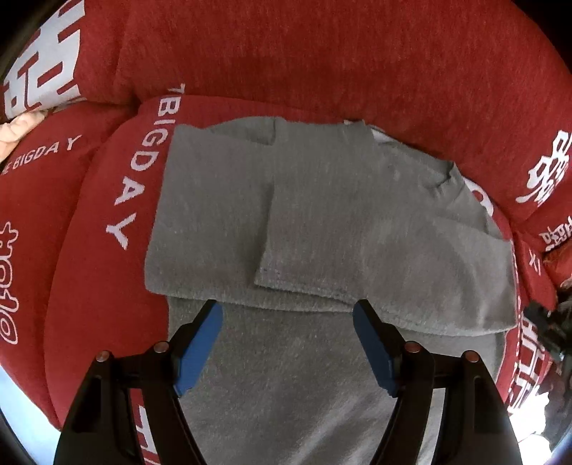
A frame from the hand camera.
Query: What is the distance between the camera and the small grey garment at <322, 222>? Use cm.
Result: 17.2 cm
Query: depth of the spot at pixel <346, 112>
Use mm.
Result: 206 mm
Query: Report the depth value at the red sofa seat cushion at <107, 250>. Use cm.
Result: 14.3 cm
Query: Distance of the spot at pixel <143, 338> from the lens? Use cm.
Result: 12.5 cm
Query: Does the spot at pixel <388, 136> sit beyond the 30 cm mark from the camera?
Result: No
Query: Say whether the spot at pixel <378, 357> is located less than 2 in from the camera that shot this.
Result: No
